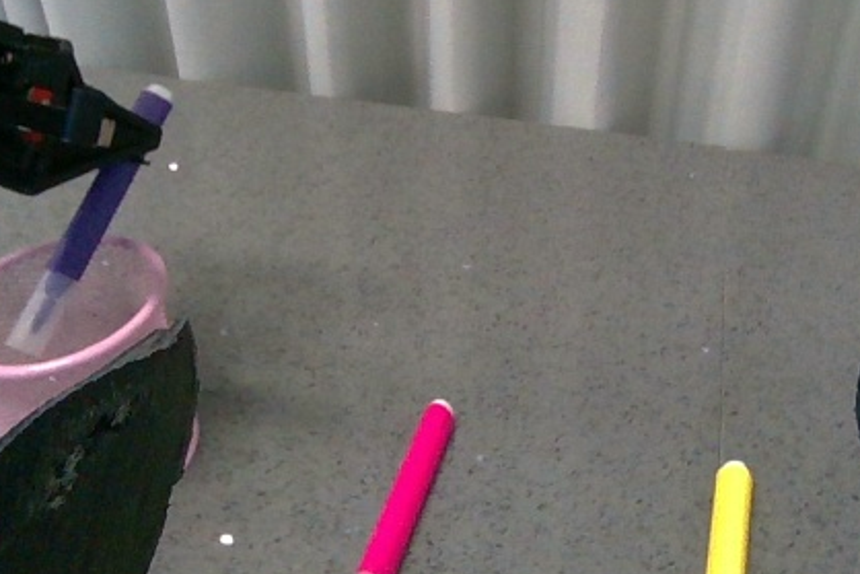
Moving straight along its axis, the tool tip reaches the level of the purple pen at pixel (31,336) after 0.214 m.
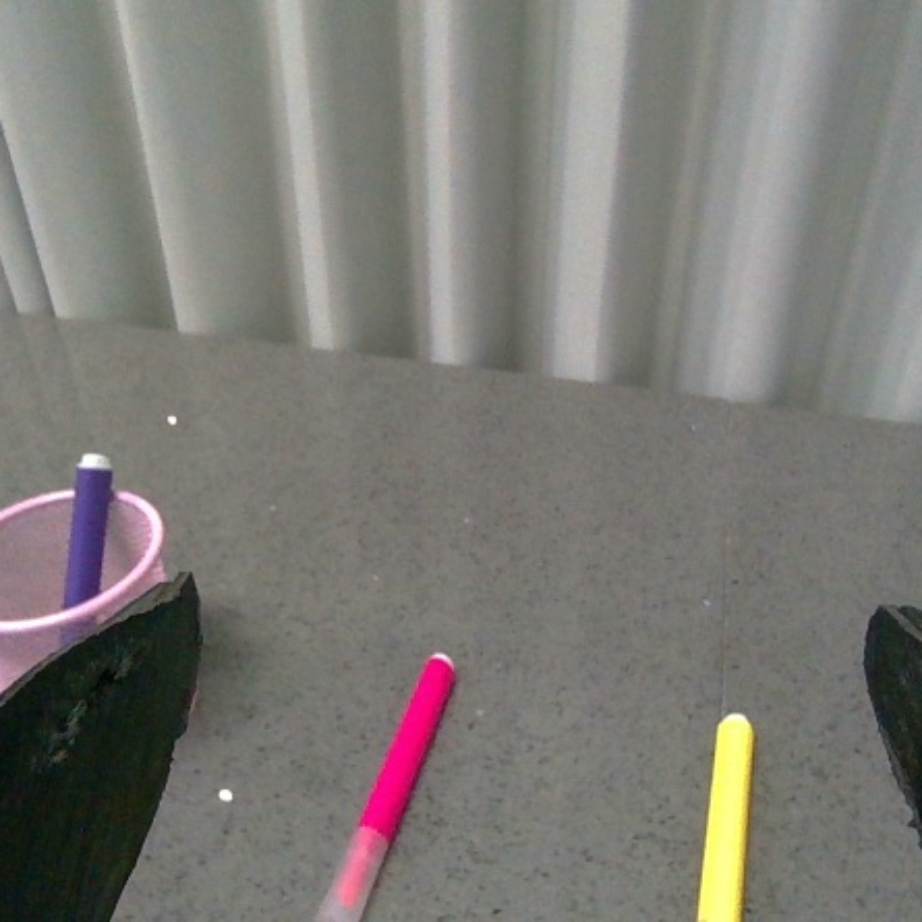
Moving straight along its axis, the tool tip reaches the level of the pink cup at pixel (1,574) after 0.210 m.
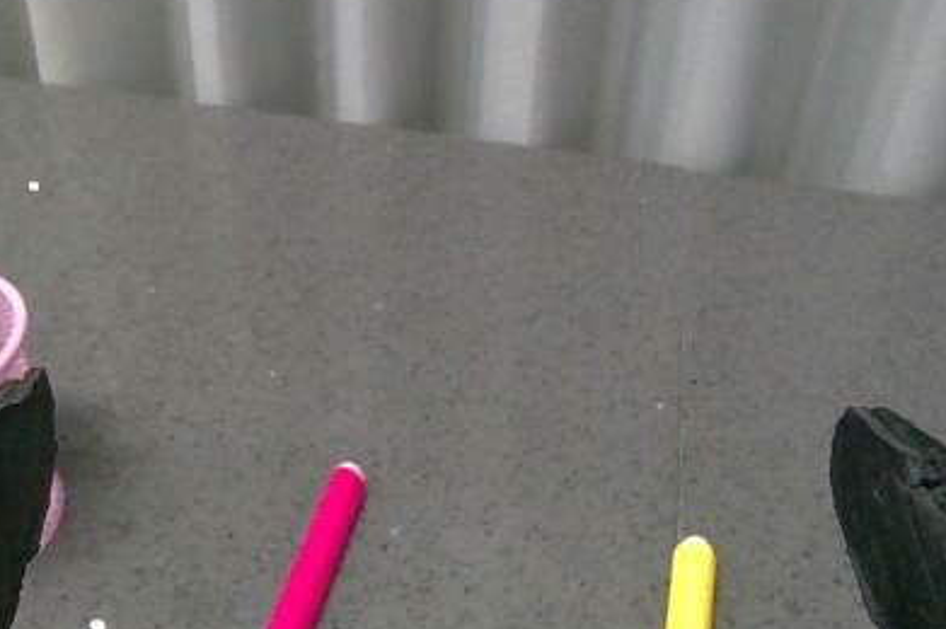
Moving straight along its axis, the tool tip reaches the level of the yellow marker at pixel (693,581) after 0.163 m.
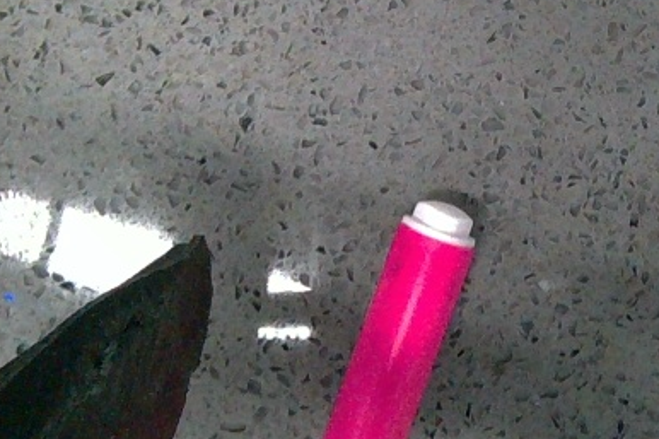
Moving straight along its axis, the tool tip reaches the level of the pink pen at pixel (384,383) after 0.007 m.
